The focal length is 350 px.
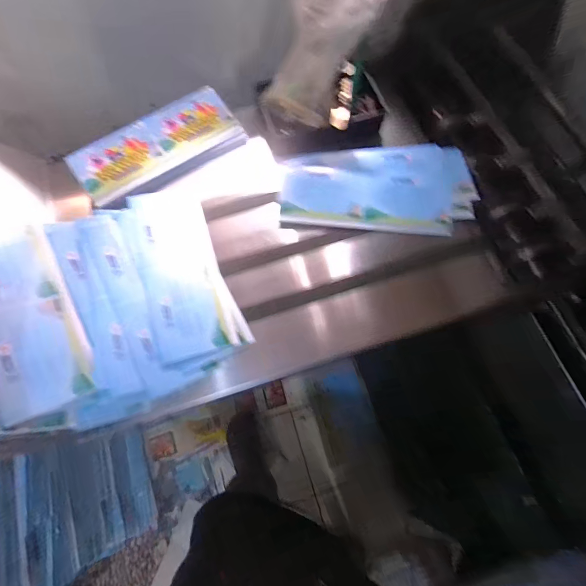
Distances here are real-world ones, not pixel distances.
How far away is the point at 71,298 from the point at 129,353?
0.407ft

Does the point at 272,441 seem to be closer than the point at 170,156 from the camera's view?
No

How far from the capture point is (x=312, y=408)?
4.409 feet

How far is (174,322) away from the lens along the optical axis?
0.53 metres

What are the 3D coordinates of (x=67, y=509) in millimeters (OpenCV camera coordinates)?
(-491, 472, 768)

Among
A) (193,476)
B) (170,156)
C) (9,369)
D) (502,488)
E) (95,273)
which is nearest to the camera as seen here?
(9,369)

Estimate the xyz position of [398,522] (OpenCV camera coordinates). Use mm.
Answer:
(351, 762, 1170)

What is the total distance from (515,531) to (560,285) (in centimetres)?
63.5

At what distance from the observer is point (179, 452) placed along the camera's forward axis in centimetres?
126.6

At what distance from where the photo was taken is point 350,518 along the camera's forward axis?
122.0cm

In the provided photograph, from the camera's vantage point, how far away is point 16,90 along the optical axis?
733 millimetres

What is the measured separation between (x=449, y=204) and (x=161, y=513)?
4.220 ft

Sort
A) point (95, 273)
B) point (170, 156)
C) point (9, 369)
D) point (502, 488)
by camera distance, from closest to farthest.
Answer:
point (9, 369), point (95, 273), point (170, 156), point (502, 488)

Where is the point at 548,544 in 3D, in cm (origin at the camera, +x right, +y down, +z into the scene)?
(58.4, 57.6, 80.6)

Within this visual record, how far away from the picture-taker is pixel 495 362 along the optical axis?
0.83 meters

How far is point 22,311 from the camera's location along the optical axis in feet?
1.61

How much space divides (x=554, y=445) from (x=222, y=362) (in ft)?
2.49

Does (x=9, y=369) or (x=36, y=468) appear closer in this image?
(x=9, y=369)

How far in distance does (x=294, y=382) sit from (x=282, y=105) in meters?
1.00

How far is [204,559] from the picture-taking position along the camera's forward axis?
521mm

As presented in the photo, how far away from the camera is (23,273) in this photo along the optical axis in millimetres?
516

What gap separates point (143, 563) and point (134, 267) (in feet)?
3.71

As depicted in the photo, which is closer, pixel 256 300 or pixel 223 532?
pixel 223 532
